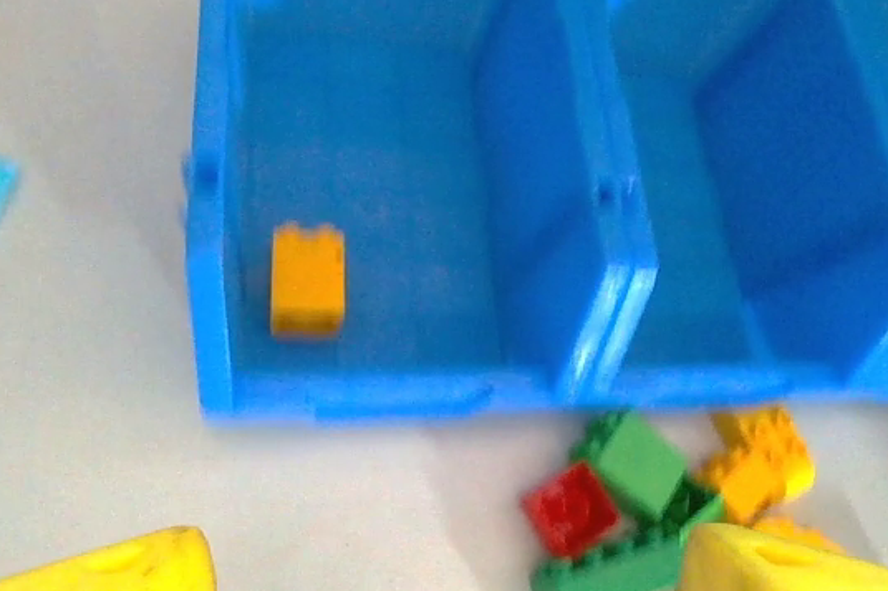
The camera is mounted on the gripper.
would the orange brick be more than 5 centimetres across No.
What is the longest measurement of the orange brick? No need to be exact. 5 centimetres.
